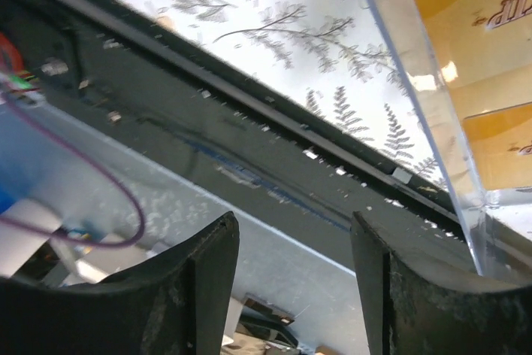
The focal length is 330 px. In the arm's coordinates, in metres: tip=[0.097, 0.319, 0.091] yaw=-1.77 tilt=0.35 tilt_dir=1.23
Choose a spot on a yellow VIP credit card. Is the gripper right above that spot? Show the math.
Yellow VIP credit card: pixel (521, 46)
Where the gripper would land: (343, 109)
Offset right in the image: about 0.076 m
Offset up in the image: about 0.058 m
Image right, in the arm's axes = (cos(yaw), sin(yaw)) = (cos(-1.77), sin(-1.77)) = (-0.198, -0.980)
Image up, in the arm's axes = (-sin(yaw), cos(yaw)) = (0.980, -0.198)
Move = offset right * image right + offset up * image up = 0.076 * (-0.198, -0.980) + 0.058 * (0.980, -0.198) = (0.042, -0.086) m
New position = tip + move = (0.097, 0.319) + (0.042, -0.086) = (0.139, 0.233) m
Length of the move = sqrt(0.042^2 + (-0.086)^2) = 0.096 m
Lined up (within 0.02 m)? 0.096 >= 0.02, so no
